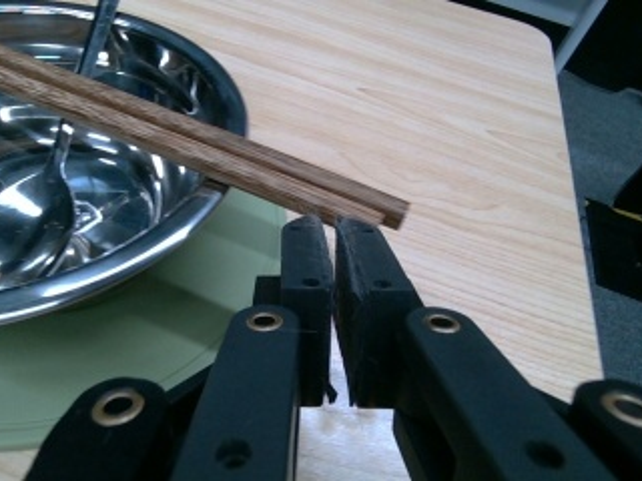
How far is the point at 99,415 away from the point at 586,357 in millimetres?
170

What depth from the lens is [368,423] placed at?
134 millimetres

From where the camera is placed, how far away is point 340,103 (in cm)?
24.1

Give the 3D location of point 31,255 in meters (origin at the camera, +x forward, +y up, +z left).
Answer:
(0.129, -0.005, 0.090)

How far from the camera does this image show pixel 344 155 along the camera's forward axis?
213 millimetres

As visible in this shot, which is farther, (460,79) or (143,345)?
(460,79)

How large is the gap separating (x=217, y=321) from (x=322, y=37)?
0.722 feet

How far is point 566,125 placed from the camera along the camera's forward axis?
5.051ft

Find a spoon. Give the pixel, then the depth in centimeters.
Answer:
[7, 219], 13.3 centimeters

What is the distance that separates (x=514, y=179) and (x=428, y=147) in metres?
0.046

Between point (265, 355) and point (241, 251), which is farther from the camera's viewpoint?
point (241, 251)

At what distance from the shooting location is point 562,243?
0.203 m

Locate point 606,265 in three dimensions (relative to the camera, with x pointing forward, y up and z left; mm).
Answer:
(1114, -62, -700)

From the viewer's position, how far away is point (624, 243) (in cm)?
117.0

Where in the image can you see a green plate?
[119,369]

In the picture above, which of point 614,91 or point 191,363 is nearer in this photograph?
point 191,363

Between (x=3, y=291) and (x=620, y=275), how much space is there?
1288 millimetres

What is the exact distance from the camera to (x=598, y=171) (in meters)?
1.398

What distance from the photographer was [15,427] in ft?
0.359

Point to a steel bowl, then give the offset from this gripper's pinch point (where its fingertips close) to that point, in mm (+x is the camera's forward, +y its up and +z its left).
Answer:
[119,265], offset (-21, 1, 45)
